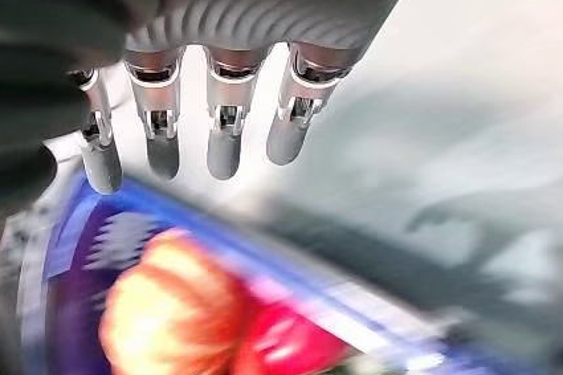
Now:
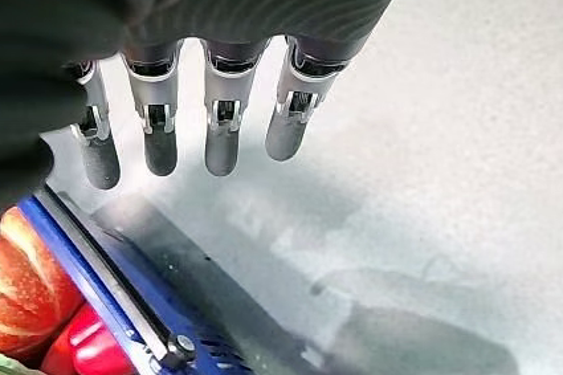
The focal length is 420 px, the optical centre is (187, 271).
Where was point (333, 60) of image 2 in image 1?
on the gripper
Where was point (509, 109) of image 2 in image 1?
out of view
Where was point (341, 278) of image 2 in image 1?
[523, 200]
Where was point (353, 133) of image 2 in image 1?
[483, 30]
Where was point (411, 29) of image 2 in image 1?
out of view
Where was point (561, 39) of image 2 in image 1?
out of view
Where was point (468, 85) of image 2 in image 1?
out of view
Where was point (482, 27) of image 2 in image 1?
out of view
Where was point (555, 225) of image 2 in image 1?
out of view
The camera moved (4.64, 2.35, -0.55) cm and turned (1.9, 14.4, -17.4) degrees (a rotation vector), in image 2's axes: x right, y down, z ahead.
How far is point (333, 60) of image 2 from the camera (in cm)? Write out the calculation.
In image 1: it moves with the camera, so can't triangulate
Estimated depth ≈ 11.4 cm
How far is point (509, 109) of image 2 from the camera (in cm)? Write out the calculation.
In image 1: out of view, so can't triangulate
Estimated depth ≈ 50.4 cm
